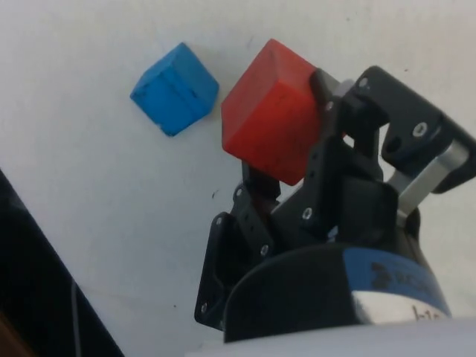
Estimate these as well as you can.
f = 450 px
1. The blue cube at (175, 88) — how wide is it in reality? In centimeters, please.
6.6 centimetres
